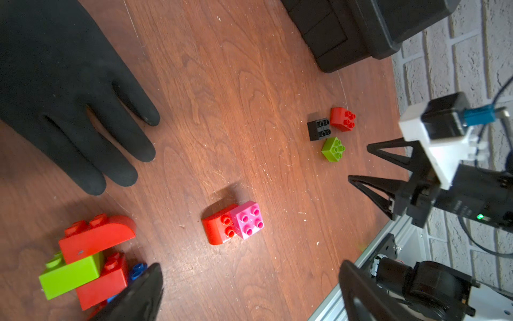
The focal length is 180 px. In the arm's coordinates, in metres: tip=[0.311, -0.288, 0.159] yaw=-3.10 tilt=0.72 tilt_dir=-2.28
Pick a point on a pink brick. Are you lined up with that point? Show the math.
Pink brick: at (246, 215)
Spot straight below the gripper: (191, 212)
Error right in the picture ~ 0.054 m
Error up in the picture ~ -0.003 m
Picture right, in the arm's axes = (cos(yaw), sin(yaw)) = (cos(-3.10), sin(-3.10)) = (-0.999, -0.042)
Picture up, in the arm's axes = (-sin(yaw), cos(yaw)) = (0.042, -0.999)
Move = error right * picture right + error up * picture up = 0.054 * (-0.999, -0.042) + (-0.003) * (0.042, -0.999) = (-0.054, 0.001) m
New position = tip + move = (0.311, -0.288) + (-0.054, 0.001) = (0.257, -0.287) m
Distance to move = sqrt((-0.054)**2 + 0.001**2) = 0.054 m
Lined up (within 0.02 m)? 0.054 >= 0.02, so no
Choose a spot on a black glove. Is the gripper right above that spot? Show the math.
Black glove: at (65, 71)
Spot straight below the gripper: (191, 212)
Error right in the picture ~ -0.107 m
Error up in the picture ~ 0.123 m
Picture right, in the arm's axes = (cos(yaw), sin(yaw)) = (cos(-3.10), sin(-3.10)) = (-0.999, -0.042)
Picture up, in the arm's axes = (-sin(yaw), cos(yaw)) = (0.042, -0.999)
Move = error right * picture right + error up * picture up = -0.107 * (-0.999, -0.042) + 0.123 * (0.042, -0.999) = (0.112, -0.118) m
New position = tip + move = (0.311, -0.288) + (0.112, -0.118) = (0.423, -0.406) m
Distance to move = sqrt(0.112**2 + (-0.118)**2) = 0.163 m
Lined up (within 0.02 m)? 0.163 >= 0.02, so no
